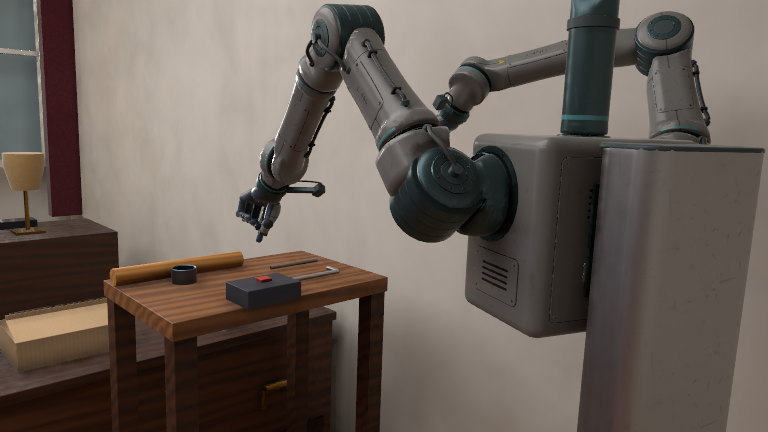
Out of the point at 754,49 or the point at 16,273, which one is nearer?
the point at 754,49

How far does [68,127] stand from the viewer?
412.0cm

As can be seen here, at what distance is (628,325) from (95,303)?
159.0 centimetres

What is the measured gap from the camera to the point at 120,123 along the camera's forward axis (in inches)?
140.69

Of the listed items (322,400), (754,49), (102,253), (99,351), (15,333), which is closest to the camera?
(754,49)

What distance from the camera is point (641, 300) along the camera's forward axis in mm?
604

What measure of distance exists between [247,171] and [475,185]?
6.488ft

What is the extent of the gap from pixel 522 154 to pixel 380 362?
1045 millimetres

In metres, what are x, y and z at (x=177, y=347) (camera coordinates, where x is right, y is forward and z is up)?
(-0.420, 1.188, -0.268)

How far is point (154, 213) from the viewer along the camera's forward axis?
130.39 inches

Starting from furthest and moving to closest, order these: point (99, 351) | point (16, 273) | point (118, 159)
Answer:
point (118, 159)
point (16, 273)
point (99, 351)

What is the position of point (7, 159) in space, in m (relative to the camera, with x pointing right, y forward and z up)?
(-1.810, 2.807, 0.272)

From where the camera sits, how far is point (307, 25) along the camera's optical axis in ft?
7.046

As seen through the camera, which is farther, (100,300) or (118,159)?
(118,159)

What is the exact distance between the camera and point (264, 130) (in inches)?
95.11

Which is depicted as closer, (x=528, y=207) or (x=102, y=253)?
(x=528, y=207)

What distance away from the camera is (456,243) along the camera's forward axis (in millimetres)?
1719

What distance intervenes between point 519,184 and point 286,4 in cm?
179.0

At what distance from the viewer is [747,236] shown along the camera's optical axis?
0.641 metres

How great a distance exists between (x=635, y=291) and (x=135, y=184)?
3373 millimetres

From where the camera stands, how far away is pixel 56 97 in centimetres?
404.3

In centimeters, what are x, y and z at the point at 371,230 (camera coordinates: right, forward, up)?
(-4.3, 198.7, -4.9)

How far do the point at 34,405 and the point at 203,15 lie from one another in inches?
74.02
